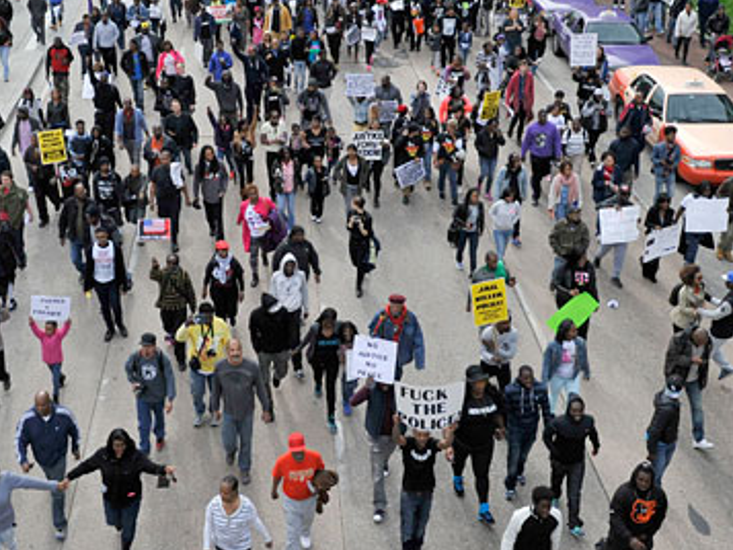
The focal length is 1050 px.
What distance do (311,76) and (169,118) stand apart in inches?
170

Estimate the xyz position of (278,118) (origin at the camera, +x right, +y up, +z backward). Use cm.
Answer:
(-135, 241, -1604)

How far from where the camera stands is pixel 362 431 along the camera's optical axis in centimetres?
1129

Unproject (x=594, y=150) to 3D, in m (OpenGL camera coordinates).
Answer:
(4.12, 2.25, -18.92)

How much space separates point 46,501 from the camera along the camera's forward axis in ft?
33.8

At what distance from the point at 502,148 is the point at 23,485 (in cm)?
1214

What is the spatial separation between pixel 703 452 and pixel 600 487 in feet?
4.23

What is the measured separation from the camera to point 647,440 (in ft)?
32.1

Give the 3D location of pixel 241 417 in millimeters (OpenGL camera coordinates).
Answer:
(-1179, -1338, -10026)

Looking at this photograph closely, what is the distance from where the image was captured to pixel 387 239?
15705mm

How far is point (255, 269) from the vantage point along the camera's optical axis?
14.2 m

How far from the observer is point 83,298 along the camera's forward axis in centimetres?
1404

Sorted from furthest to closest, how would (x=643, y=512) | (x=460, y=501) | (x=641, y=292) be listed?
(x=641, y=292) > (x=460, y=501) > (x=643, y=512)

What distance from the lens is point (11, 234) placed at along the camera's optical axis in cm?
1304

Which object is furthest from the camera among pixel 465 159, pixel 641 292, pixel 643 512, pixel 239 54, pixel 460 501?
pixel 239 54

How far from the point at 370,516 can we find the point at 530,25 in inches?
590

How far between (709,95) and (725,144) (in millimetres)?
1551

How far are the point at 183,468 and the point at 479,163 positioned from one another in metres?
8.93

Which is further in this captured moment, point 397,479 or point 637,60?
point 637,60

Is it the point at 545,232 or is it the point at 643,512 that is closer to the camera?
the point at 643,512

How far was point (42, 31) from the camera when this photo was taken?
955 inches

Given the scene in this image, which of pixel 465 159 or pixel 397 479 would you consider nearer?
pixel 397 479

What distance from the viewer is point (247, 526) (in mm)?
8370
